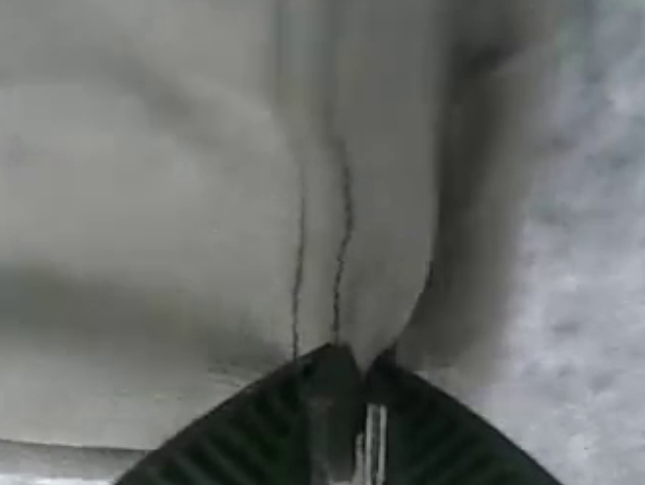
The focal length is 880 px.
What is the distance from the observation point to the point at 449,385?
0.135 m

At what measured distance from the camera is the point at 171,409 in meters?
0.147

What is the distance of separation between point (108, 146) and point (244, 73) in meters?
0.023

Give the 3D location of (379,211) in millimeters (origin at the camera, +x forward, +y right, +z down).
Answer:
(121, 8, -4)

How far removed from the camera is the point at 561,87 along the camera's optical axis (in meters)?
0.108

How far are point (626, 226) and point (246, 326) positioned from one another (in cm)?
5.9

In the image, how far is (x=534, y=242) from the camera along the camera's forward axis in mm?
122

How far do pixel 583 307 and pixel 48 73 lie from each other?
0.080 metres

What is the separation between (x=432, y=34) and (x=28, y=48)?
0.168 feet

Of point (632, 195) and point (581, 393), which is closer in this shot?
point (632, 195)

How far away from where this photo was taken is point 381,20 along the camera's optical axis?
4.19 inches

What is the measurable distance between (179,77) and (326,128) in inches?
0.77

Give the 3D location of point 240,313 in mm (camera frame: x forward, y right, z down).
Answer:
(136, -12, 11)

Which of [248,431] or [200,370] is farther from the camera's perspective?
[200,370]

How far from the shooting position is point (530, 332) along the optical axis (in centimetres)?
13.1

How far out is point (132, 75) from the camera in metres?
0.116

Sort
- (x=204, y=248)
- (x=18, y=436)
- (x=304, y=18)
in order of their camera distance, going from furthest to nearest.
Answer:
(x=18, y=436)
(x=204, y=248)
(x=304, y=18)

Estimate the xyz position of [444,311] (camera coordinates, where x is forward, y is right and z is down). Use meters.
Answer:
(0.125, 0.017, 0.010)

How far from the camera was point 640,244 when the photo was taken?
120mm

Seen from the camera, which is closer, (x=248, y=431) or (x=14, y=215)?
(x=248, y=431)

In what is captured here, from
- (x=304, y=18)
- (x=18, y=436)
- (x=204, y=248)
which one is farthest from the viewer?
(x=18, y=436)

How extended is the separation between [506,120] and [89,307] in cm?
7.0

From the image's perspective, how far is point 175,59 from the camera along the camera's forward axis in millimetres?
114
